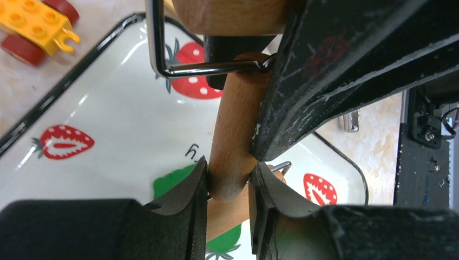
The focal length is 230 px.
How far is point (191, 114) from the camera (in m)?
0.249
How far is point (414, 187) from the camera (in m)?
0.362
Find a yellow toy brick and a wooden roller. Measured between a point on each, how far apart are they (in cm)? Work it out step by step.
Yellow toy brick: at (29, 19), depth: about 18.5 cm
Wooden roller: at (211, 17), depth: about 5.0 cm
Offset in the image plane: about 17.0 cm
Depth offset = 18.5 - 5.0 = 13.5 cm
Total distance = sqrt(offset in the image plane^2 + depth offset^2) = sqrt(17.0^2 + 13.5^2) = 21.7 cm
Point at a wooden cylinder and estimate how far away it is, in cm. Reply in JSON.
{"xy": [231, 162], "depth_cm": 10.5}
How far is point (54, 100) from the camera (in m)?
0.207
